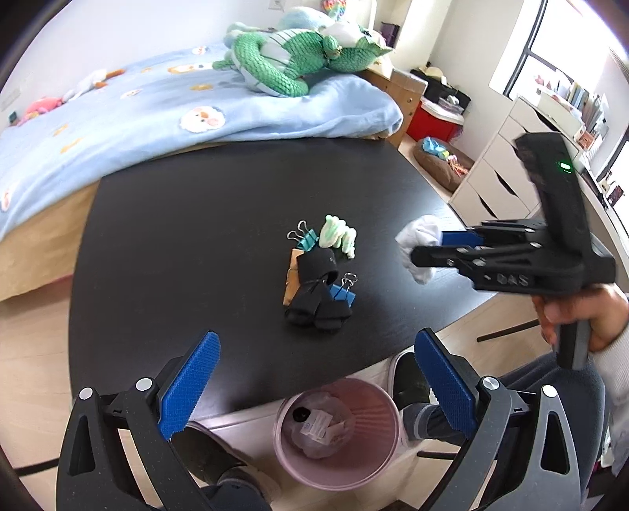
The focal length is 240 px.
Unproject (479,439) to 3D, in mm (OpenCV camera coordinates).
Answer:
(44, 47, 42)

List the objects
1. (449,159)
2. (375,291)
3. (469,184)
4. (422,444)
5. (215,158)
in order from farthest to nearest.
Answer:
1. (449,159)
2. (469,184)
3. (422,444)
4. (215,158)
5. (375,291)

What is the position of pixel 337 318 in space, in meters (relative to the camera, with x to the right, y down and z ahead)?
(0.018, 0.046, 0.208)

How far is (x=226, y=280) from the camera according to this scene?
233 mm

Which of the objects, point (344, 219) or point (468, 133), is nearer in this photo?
point (344, 219)

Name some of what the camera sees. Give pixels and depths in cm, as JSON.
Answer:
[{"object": "blue blanket", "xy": [157, 114], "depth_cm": 32.8}, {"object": "white tissue", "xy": [419, 240], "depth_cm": 18.7}, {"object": "pink trash bin", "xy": [338, 432], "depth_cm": 44.5}, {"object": "blue binder clip", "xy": [342, 293], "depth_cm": 23.8}, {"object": "pale green twisted wad", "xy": [338, 236], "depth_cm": 25.6}, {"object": "green plush toy", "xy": [291, 59], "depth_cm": 37.2}]

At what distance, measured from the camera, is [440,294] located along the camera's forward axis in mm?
273

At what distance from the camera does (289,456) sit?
1.082 ft

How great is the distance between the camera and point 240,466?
1.141 feet

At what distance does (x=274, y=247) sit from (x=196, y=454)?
462 millimetres

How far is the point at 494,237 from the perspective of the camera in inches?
7.00

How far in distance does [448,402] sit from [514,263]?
4.33 inches

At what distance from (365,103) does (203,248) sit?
43.5cm

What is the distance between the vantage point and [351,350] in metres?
0.218

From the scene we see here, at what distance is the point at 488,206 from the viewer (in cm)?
85.2

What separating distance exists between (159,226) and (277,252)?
15.5 centimetres

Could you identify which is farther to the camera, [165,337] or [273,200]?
[273,200]

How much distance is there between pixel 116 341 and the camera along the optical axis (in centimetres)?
17.0
